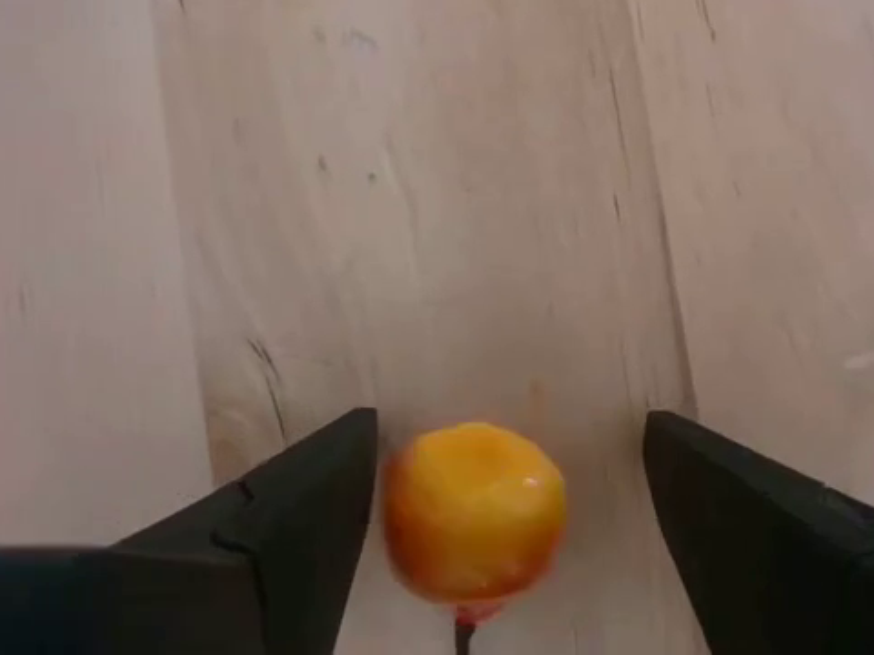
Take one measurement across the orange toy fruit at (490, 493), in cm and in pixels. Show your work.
True size ≈ 3.0 cm
Edges: (403, 581), (538, 445)
Apparent size = sqrt((538 - 403)^2 + (581 - 445)^2) = 192 px
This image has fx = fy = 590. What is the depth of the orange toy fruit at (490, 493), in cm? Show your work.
Distance from the camera = focal length * true size / apparent size = 590 * 3.0 / 192 = 9.2 cm
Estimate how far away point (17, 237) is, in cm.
11.0
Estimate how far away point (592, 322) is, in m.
0.109
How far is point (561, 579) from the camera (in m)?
0.108
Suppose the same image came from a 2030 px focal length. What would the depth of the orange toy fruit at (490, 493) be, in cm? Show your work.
Distance from the camera = focal length * true size / apparent size = 2030 * 3.0 / 192 = 31.7 cm
